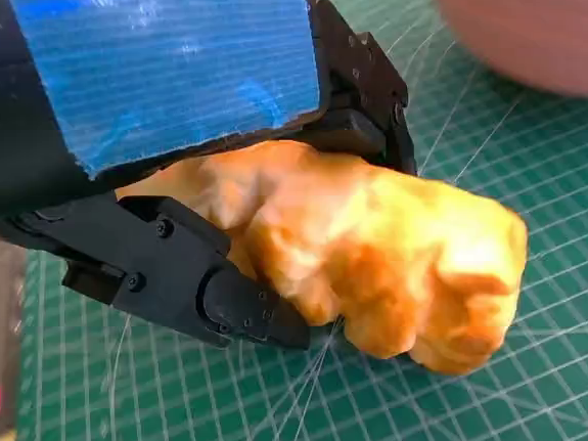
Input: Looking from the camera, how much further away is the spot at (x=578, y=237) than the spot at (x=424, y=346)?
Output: ~0.035 m
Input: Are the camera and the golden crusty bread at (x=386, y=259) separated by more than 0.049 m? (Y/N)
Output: Y
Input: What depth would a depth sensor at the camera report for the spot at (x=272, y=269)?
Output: ~0.117 m
